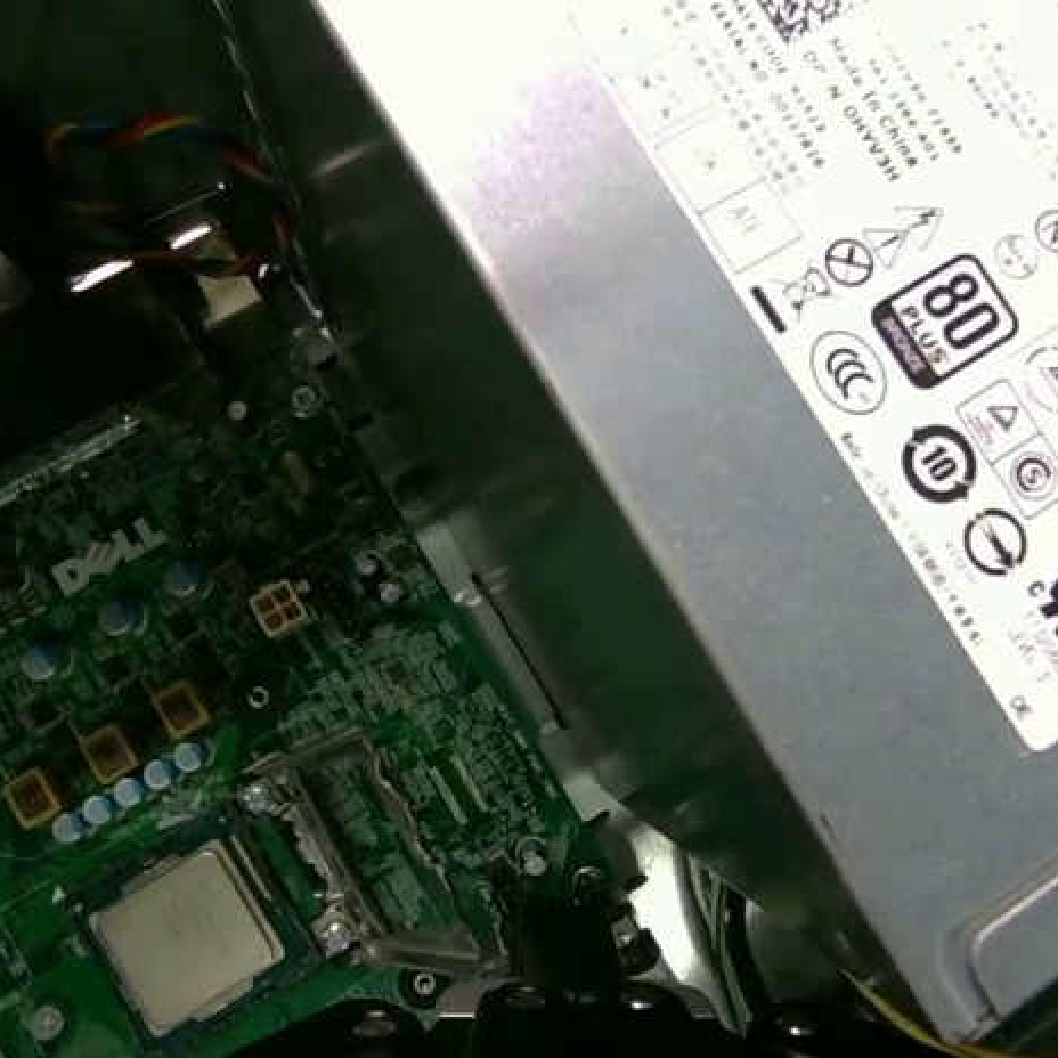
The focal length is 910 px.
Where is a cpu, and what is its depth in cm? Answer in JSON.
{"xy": [192, 936], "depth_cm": 19.7}
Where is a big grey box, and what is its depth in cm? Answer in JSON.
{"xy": [874, 457], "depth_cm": 7.8}
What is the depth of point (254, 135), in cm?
14.7
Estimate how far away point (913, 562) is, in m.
0.077
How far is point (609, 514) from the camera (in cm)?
8.0
